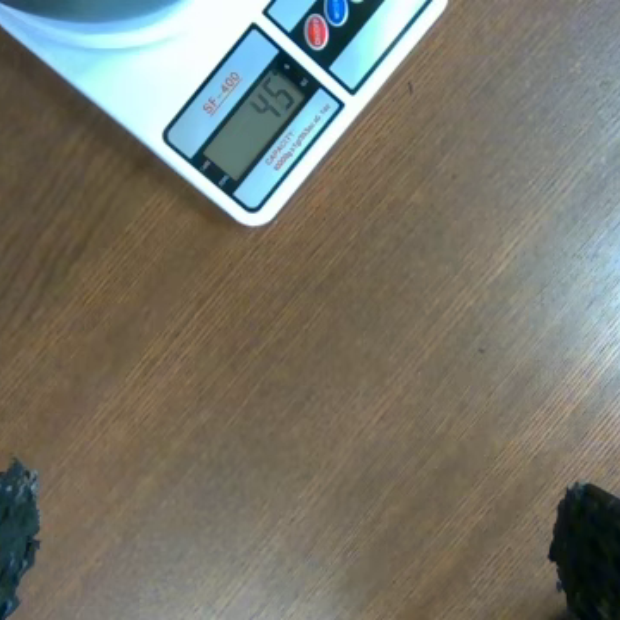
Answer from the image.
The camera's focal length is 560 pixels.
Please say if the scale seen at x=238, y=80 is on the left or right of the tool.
left
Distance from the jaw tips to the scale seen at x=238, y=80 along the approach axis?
0.205 m
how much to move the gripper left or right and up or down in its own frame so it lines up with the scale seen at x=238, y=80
left 0.031 m, then up 0.055 m
